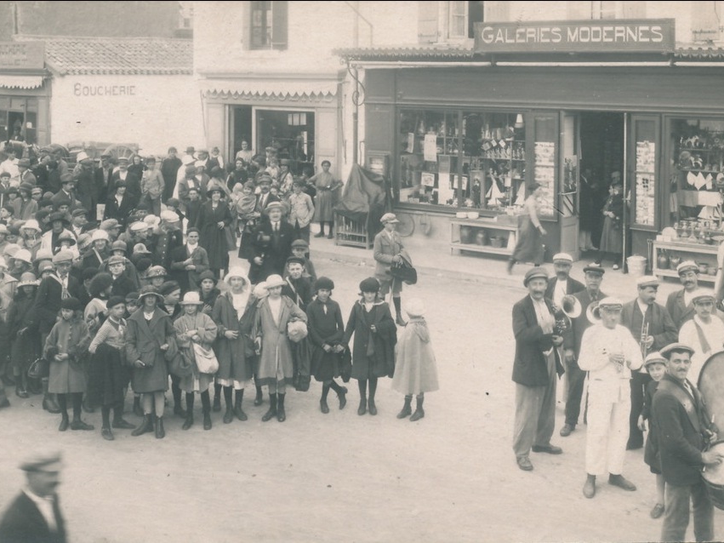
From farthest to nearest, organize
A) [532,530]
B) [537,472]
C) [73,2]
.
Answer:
1. [73,2]
2. [537,472]
3. [532,530]

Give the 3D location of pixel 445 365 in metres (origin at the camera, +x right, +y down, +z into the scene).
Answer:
(0.89, 1.01, 10.10)

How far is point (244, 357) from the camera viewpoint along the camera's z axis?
957 cm

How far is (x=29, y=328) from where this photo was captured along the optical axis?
9634 millimetres

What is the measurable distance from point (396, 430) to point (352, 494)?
1.67 meters

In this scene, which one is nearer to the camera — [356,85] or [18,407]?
[18,407]

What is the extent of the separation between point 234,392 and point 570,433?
366 cm

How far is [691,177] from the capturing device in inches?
358

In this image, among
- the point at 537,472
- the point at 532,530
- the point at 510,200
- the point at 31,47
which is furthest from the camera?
the point at 31,47

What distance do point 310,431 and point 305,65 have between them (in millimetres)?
10103

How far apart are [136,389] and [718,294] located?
17.5 feet

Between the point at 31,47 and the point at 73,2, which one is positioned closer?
the point at 31,47

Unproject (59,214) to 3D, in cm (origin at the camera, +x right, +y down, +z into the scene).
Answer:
(-382, -73, 1177)

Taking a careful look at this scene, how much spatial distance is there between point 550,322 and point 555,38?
4.49 m

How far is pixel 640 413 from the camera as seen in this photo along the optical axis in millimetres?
8559

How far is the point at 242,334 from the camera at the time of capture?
376 inches

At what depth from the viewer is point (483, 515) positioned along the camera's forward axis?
7.14 m

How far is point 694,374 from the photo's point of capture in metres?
7.59

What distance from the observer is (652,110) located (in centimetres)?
996

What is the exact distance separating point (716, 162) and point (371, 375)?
3871 millimetres

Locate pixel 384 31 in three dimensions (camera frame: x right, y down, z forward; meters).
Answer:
(0.35, -3.85, 15.04)

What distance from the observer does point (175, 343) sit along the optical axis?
9.18 meters

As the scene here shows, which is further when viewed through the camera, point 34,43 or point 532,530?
point 34,43
